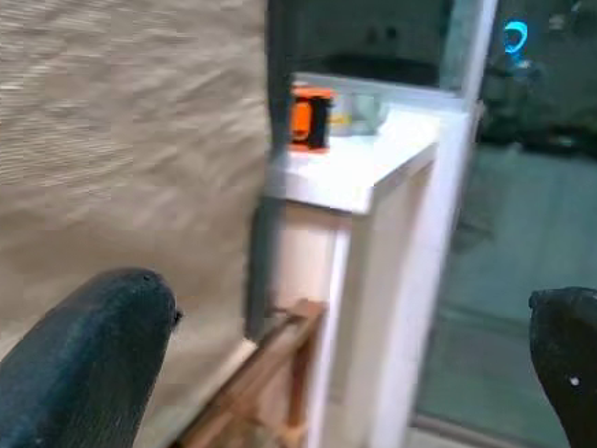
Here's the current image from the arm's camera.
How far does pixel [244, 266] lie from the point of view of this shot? ~47.2 cm
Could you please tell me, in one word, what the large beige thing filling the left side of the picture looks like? Fabric
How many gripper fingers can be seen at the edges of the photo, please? Two fingers
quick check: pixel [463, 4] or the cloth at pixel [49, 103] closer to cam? The cloth at pixel [49, 103]
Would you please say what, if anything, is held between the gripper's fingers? Nothing
